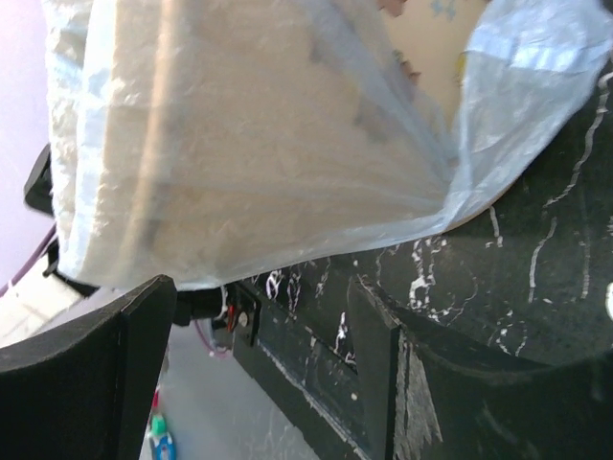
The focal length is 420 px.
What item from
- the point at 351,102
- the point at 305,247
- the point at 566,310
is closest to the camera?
the point at 351,102

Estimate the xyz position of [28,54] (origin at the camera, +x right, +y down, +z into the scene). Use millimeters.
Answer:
(-456, -288, 648)

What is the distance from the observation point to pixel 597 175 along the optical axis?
0.773 feet

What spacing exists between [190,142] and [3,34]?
72.2cm

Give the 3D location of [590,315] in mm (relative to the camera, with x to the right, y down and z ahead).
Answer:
(158, 48, 239)

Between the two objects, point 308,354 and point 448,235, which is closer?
point 448,235

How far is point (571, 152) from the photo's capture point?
246 millimetres

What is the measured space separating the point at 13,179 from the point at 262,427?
587 mm

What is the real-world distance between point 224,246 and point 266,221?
0.02m

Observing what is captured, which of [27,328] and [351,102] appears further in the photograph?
[27,328]

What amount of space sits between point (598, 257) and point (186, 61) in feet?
0.77

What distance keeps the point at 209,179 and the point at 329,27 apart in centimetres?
6.1

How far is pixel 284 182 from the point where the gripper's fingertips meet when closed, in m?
0.04

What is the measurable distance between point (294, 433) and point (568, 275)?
0.36 metres

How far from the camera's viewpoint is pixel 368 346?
0.12 m

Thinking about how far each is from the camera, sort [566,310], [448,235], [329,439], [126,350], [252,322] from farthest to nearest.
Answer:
1. [252,322]
2. [329,439]
3. [448,235]
4. [566,310]
5. [126,350]

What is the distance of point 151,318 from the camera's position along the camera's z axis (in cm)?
11.8

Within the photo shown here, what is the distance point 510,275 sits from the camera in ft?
0.90

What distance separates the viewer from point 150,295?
0.384 ft

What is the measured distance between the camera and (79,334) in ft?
0.28

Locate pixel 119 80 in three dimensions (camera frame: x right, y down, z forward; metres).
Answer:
(-0.053, -0.042, 0.114)

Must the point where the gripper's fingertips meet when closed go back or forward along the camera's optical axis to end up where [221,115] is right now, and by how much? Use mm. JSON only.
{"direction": "back", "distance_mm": 21}

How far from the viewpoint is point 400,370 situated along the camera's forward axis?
0.09m

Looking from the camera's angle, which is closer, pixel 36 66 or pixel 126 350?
pixel 126 350

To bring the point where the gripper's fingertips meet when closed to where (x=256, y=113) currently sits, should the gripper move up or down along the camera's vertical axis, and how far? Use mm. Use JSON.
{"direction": "up", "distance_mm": 56}

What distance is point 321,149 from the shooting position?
14.7 cm

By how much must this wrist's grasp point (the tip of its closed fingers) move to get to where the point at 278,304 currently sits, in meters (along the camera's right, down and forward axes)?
(-0.018, 0.072, 0.360)
